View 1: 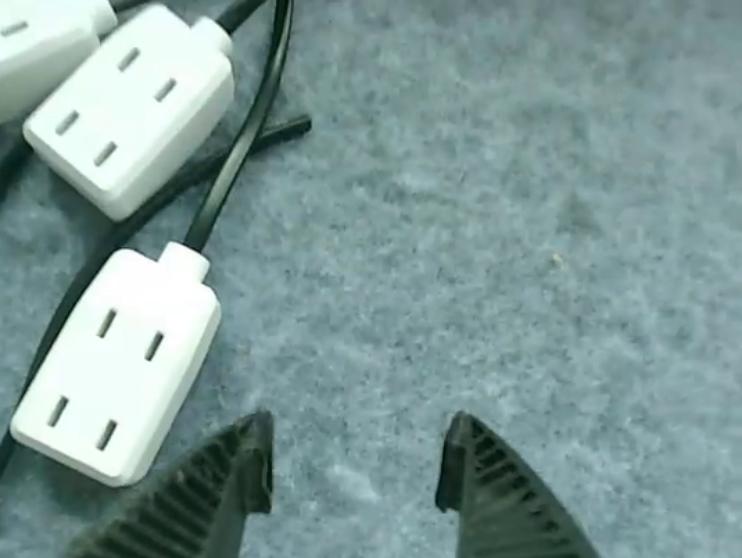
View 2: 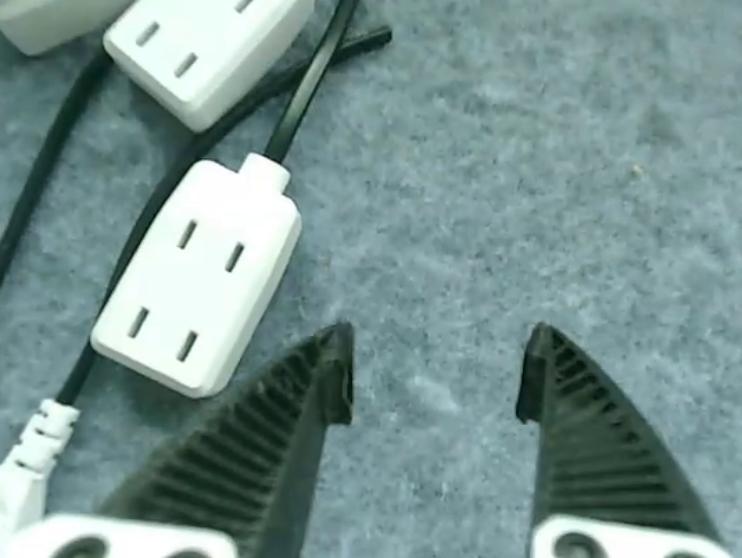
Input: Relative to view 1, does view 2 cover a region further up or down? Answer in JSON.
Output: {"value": "down"}
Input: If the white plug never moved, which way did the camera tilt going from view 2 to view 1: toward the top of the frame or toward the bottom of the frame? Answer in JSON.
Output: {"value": "toward the top of the frame"}
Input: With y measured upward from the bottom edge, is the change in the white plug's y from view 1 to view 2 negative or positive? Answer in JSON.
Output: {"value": "positive"}
